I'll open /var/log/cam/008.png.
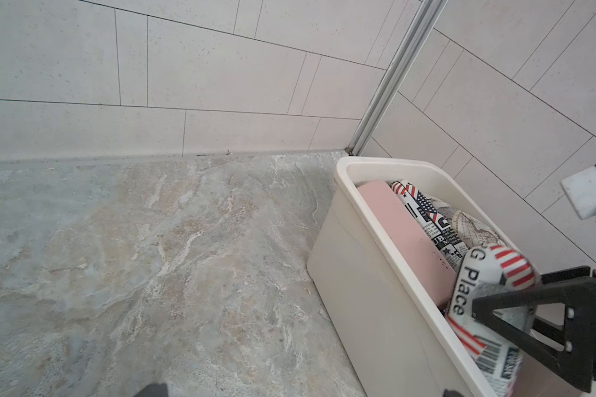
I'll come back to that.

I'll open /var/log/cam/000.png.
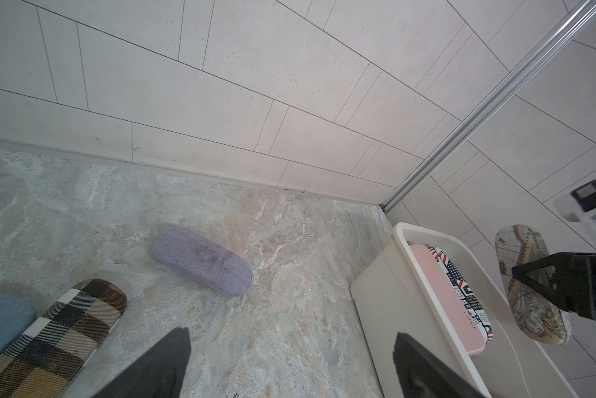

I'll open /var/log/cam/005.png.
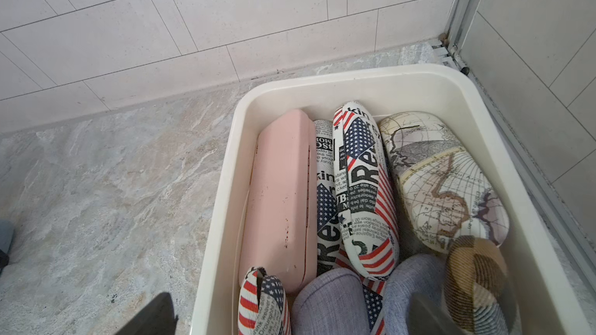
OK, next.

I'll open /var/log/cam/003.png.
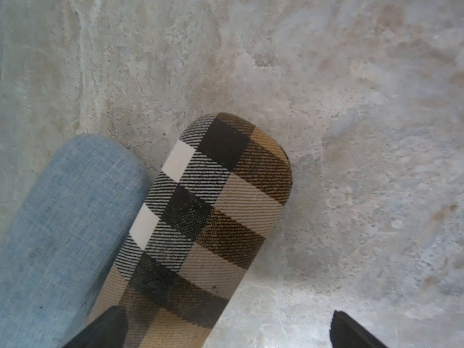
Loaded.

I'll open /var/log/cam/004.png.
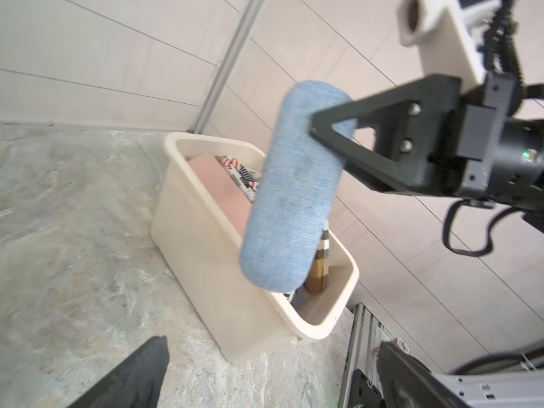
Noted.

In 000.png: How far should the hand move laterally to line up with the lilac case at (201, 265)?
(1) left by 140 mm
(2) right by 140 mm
(1) left by 140 mm
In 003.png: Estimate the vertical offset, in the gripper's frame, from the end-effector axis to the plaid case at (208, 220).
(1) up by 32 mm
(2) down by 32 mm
(1) up by 32 mm
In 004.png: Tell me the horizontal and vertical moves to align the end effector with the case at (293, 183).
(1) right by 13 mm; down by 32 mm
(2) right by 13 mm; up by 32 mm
(2) right by 13 mm; up by 32 mm
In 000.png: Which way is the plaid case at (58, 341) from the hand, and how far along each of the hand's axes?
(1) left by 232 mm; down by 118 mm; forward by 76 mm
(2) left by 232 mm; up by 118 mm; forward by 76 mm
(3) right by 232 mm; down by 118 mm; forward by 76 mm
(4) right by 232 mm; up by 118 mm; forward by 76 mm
(1) left by 232 mm; down by 118 mm; forward by 76 mm
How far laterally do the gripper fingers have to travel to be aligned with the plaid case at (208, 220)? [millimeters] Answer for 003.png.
Left by 10 mm
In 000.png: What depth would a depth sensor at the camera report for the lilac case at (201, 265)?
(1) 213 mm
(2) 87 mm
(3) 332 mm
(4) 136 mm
(3) 332 mm
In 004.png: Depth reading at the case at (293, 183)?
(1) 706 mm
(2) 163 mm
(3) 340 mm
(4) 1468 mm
(2) 163 mm
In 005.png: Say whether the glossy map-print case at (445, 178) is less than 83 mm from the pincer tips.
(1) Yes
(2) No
(2) No
